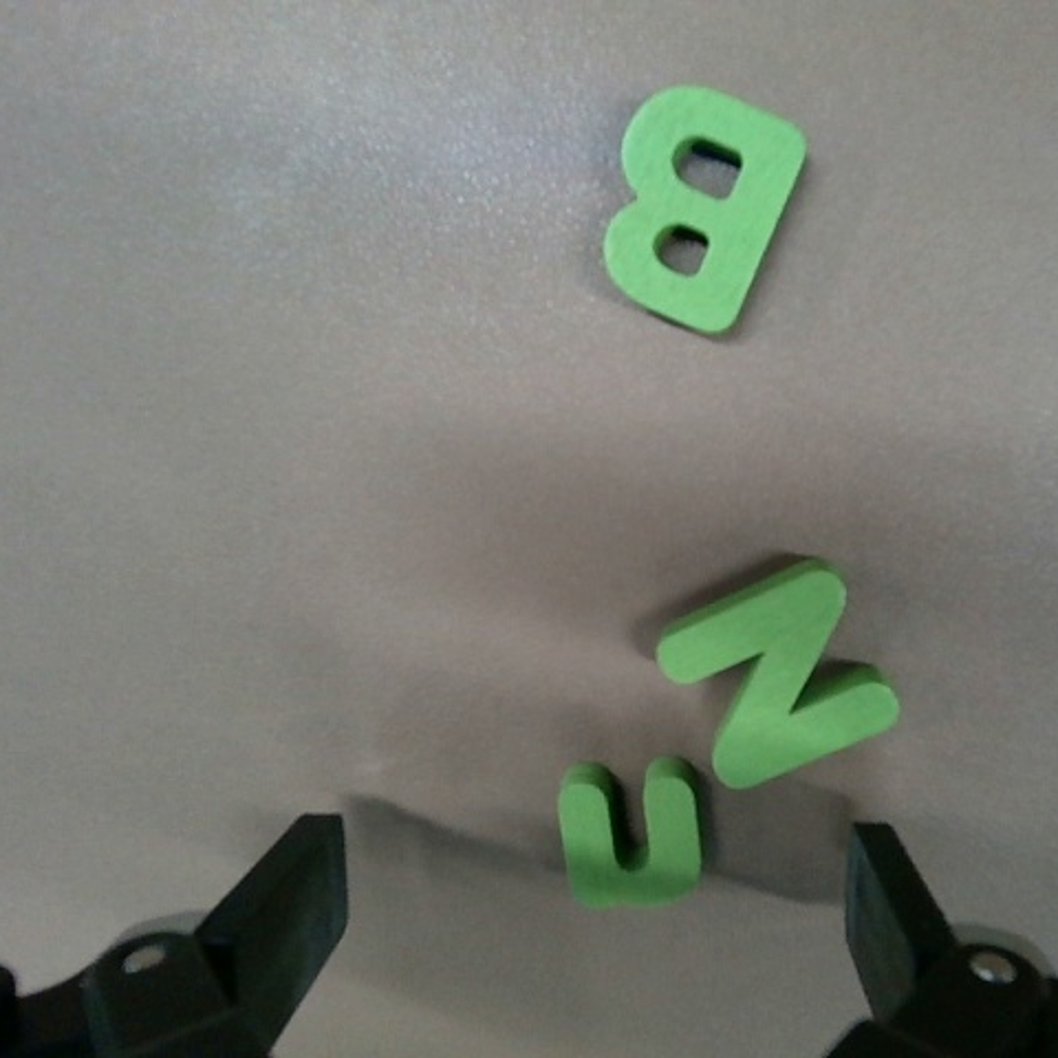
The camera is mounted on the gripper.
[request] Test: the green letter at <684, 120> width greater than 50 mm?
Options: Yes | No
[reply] No
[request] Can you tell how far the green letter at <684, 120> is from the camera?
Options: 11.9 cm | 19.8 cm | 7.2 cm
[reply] 11.9 cm
